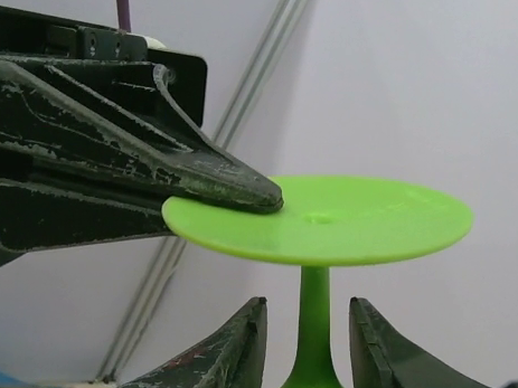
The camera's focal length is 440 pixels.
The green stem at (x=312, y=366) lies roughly 29 mm from the fingertips.
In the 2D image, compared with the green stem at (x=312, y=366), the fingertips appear higher.
